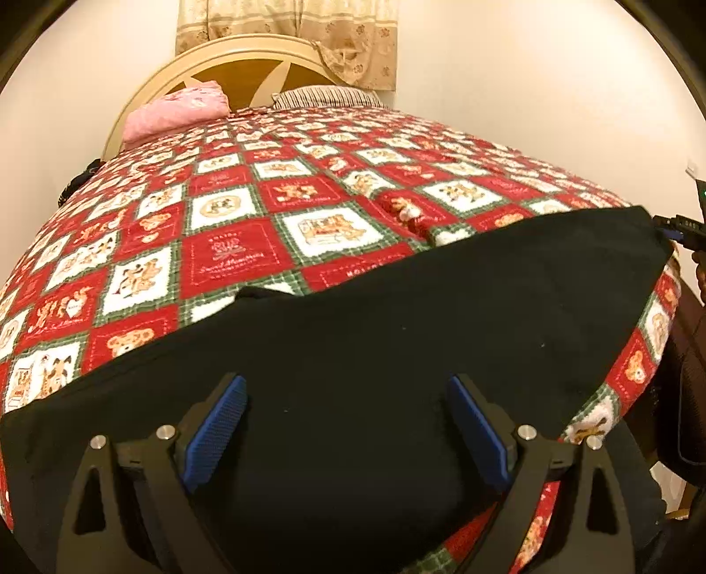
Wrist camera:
**Which one is deeper in the image, point column 529, row 131 or point column 416, row 408?**
point column 529, row 131

**Estimate depth: point column 268, row 381. Answer in cm.**
11.8 centimeters

**How far does the camera sit from point column 442, row 256 (cm)?**
17.6 centimeters

